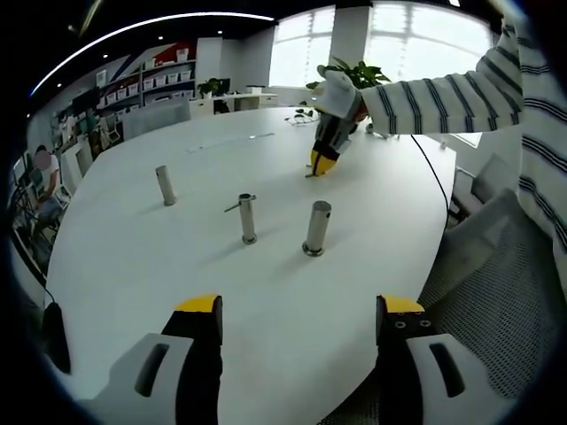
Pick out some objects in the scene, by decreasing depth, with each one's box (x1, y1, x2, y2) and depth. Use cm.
green potted plant: [197, 78, 220, 98], 233.9 cm
green potted plant: [306, 57, 391, 93], 64.8 cm
white desk: [48, 108, 446, 425], 27.5 cm
silver metal cylinder: [155, 166, 176, 206], 25.6 cm
silver metal cylinder: [302, 201, 331, 257], 21.2 cm
silver metal cylinder: [238, 194, 257, 244], 18.4 cm

